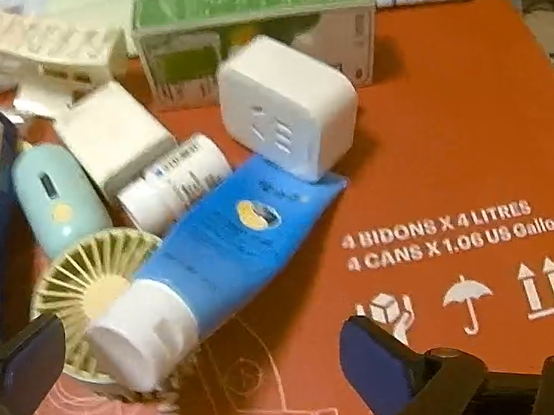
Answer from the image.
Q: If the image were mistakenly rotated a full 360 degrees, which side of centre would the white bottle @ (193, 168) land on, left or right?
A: left
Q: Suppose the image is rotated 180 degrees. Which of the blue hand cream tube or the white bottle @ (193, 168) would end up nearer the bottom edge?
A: the white bottle
